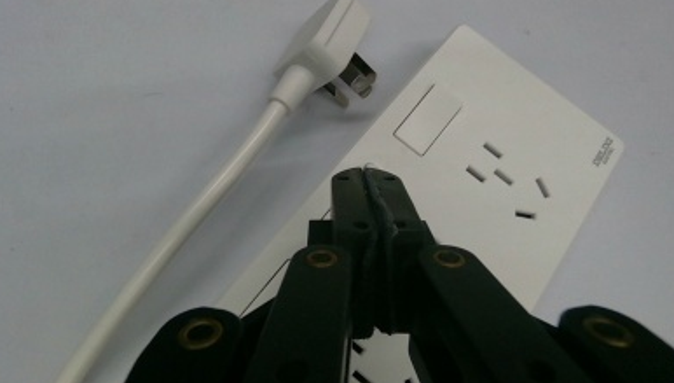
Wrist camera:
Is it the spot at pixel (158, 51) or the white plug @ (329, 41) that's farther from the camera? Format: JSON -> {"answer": "spot at pixel (158, 51)"}
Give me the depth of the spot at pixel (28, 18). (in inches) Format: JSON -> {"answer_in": 6.5}
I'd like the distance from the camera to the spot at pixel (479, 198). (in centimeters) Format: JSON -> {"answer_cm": 13.9}
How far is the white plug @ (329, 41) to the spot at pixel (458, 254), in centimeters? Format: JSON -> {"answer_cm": 9.4}
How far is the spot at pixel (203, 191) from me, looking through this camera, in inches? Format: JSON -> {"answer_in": 5.0}
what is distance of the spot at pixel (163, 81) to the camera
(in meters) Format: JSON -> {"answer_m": 0.164}
